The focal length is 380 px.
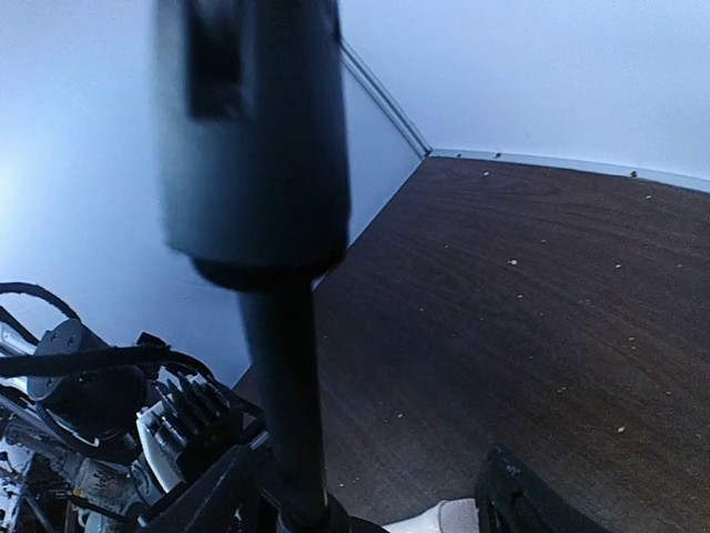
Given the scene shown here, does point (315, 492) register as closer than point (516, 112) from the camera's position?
Yes

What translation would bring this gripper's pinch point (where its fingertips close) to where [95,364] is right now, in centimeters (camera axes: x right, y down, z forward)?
(-8.4, -2.3, 0.3)

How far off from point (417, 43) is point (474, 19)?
14.4cm

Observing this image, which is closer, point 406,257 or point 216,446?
point 216,446

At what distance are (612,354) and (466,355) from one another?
0.559ft

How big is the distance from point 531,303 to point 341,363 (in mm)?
292

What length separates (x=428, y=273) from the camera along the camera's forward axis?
0.554 metres

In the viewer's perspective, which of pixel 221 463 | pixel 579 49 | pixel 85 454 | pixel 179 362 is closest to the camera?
pixel 221 463

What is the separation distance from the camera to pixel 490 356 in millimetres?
396

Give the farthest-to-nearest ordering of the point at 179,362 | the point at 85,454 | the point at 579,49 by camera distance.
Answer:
1. the point at 579,49
2. the point at 85,454
3. the point at 179,362

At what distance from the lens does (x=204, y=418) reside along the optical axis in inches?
4.53

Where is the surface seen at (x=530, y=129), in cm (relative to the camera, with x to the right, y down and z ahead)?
(26.8, -21.2, 52.6)

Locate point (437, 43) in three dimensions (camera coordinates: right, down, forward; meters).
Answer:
(0.121, -0.345, 0.513)

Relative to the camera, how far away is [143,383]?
0.194 meters

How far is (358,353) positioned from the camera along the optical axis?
544 mm

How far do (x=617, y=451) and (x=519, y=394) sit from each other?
120 millimetres

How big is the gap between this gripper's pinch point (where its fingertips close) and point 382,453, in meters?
0.357

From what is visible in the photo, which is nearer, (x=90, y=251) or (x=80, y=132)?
(x=80, y=132)

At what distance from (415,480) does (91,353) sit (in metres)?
0.360

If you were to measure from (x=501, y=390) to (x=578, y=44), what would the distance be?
40.2cm

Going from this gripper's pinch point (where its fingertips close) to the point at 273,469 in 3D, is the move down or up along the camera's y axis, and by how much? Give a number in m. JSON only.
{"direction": "down", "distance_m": 0.050}

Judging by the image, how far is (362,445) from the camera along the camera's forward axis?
1.411 ft

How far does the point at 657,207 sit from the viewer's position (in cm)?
34.5

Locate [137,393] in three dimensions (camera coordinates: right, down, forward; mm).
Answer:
(-132, 76, 186)

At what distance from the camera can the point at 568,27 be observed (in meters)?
0.326

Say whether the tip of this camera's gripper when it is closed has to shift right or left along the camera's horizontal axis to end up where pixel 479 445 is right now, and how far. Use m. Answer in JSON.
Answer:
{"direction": "right", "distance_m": 0.118}

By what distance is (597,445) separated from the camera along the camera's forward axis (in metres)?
0.259
